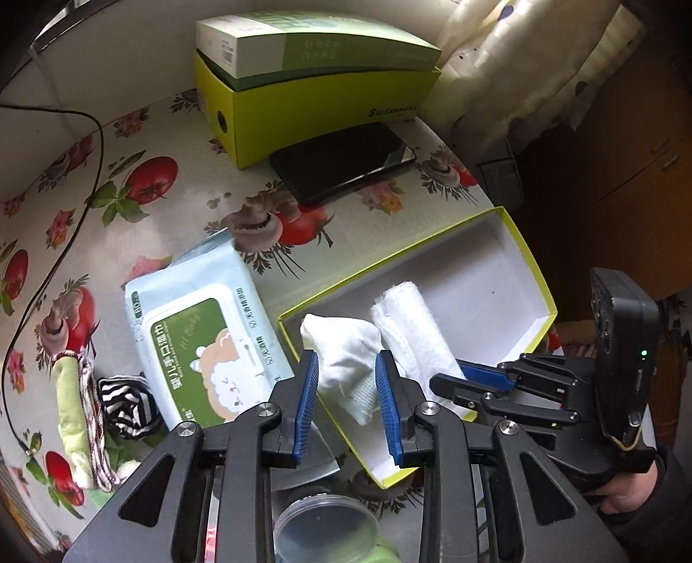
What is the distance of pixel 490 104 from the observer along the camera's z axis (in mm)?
312

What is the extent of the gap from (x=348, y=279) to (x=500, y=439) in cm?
15.3

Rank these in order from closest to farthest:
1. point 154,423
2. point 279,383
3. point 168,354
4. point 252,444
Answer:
point 252,444, point 279,383, point 168,354, point 154,423

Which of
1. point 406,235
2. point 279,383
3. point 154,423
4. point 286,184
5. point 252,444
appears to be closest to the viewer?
point 252,444

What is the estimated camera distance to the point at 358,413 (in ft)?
0.542

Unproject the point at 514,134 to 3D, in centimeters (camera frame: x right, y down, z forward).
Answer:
(52.0, -47.6, 58.3)

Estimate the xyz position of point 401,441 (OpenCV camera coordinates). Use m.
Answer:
(0.017, 0.045, 0.070)

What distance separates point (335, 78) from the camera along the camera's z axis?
7.50 inches

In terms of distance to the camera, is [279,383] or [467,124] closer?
[279,383]

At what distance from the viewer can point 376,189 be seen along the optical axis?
27.2 cm

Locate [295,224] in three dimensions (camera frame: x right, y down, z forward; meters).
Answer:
(-0.045, -0.061, 0.237)

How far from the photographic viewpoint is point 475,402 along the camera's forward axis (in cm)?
14.9

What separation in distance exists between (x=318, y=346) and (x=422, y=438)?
0.103m

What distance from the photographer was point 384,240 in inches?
10.03

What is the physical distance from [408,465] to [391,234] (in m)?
0.222

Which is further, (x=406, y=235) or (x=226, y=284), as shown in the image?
(x=406, y=235)

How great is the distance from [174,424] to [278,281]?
14.0 cm

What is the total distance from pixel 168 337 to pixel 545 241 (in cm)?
107.8

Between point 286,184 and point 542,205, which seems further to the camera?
point 542,205

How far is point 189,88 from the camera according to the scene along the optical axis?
244mm

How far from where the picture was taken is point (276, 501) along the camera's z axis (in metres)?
0.164

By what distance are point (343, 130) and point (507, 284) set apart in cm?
26.9

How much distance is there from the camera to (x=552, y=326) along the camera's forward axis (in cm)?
28.1
